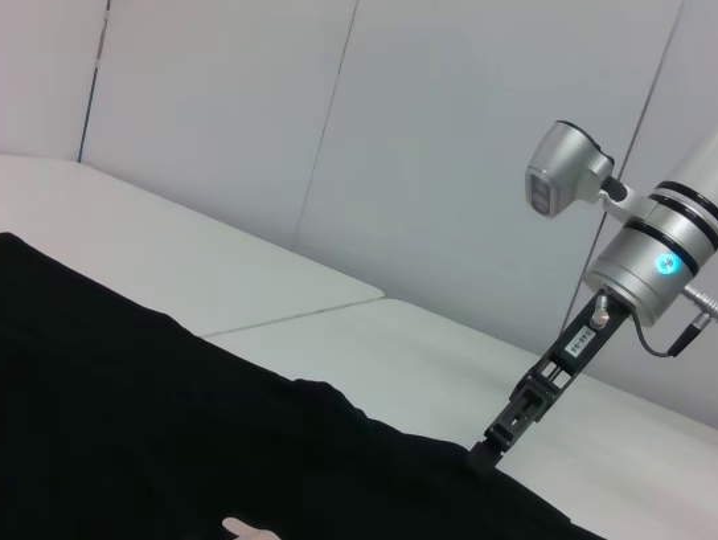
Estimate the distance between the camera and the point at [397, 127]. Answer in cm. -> 100.7
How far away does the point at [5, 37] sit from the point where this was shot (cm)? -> 106.3
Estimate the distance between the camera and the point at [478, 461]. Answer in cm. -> 54.8
